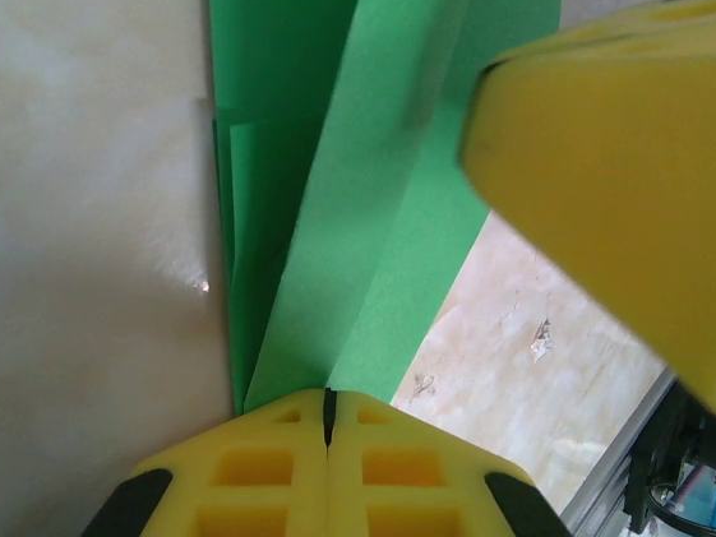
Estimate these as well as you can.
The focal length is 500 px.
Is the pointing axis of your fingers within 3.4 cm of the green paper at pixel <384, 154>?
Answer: No.
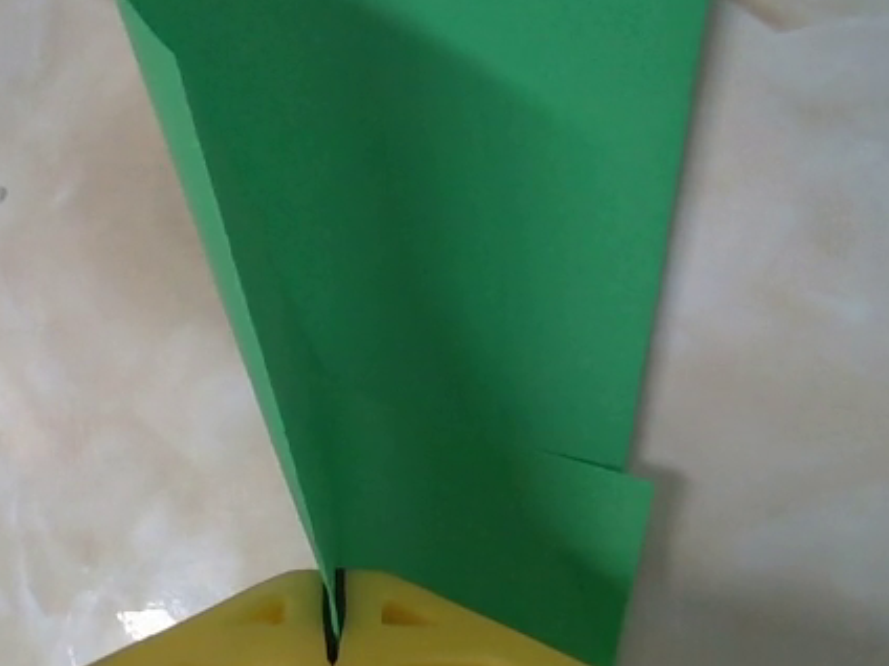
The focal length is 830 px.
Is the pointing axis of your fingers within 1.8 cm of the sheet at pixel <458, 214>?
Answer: No.
